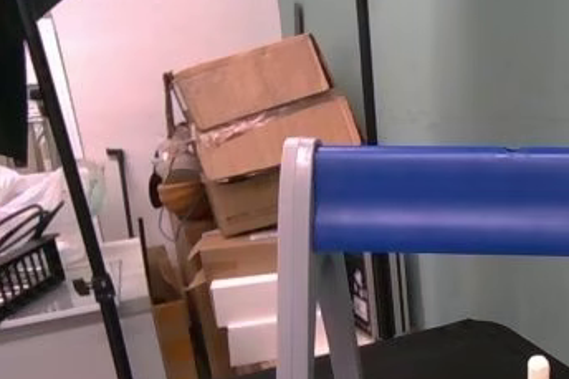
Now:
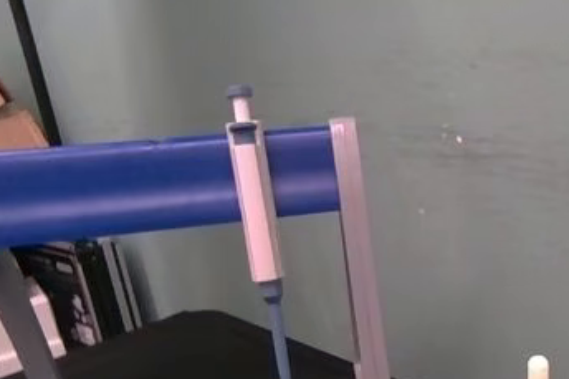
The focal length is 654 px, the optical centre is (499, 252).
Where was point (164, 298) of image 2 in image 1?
[431, 282]
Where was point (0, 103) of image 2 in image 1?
[325, 88]
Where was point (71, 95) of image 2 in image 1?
[382, 84]
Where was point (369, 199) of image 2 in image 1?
out of view
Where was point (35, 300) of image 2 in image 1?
hidden
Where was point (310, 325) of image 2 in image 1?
out of view
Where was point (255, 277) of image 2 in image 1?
out of view
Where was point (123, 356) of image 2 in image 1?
[411, 360]
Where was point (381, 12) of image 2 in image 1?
out of view
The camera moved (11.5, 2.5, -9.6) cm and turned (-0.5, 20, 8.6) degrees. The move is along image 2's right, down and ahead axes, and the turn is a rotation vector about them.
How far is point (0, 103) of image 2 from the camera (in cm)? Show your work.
Same point in image 1: (325, 88)
Lens distortion: too large to triangulate
Depth by eye ≈ 151.3 cm
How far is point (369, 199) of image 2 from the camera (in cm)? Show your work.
Same point in image 1: out of view, so can't triangulate
Depth by eye ≈ 103.0 cm
